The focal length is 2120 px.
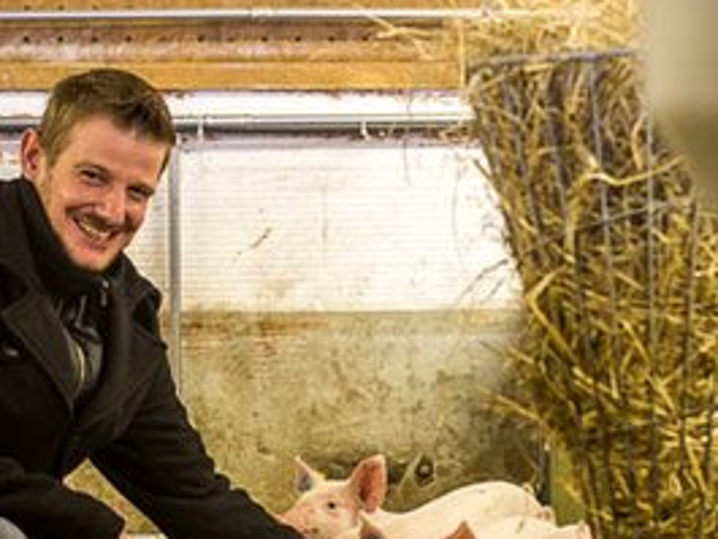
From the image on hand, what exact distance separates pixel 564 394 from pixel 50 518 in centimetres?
103

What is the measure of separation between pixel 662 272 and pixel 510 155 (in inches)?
13.0

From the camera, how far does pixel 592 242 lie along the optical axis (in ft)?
11.9

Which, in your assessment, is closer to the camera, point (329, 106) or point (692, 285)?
point (692, 285)

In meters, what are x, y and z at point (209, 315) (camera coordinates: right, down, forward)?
(-0.44, 0.14, 6.22)

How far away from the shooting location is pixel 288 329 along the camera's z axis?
20.6ft

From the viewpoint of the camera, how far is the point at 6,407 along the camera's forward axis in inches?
134

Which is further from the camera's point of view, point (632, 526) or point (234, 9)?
point (234, 9)

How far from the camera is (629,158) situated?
3.58 m

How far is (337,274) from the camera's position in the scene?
6299 mm

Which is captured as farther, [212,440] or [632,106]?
[212,440]

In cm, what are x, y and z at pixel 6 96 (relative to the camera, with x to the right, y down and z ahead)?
(-103, -51, 616)

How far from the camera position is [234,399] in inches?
245

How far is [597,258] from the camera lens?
3.65 meters

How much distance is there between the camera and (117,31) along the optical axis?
632 cm

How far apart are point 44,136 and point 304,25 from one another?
9.48 ft

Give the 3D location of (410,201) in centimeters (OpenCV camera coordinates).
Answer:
(15, -20, 635)

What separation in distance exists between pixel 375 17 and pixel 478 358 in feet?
3.52

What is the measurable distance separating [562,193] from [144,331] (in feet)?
2.50

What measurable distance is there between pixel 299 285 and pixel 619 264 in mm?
2702

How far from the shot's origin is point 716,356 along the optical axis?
371 cm
